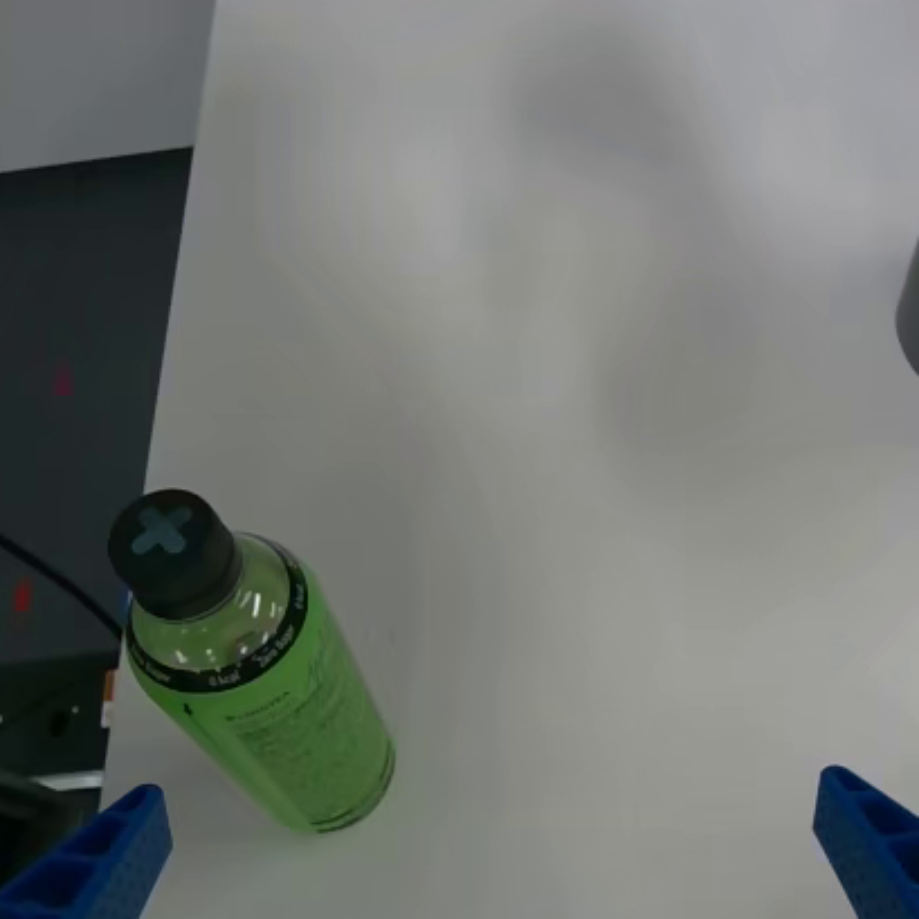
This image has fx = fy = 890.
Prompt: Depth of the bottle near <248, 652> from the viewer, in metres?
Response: The bottle near <248, 652> sits about 0.259m away.

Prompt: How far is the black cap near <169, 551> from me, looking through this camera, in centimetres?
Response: Roughly 23.2cm from the viewpoint.

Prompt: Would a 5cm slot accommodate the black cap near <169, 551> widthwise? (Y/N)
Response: Y

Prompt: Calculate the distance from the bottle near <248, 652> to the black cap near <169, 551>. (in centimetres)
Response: About 4.2cm.

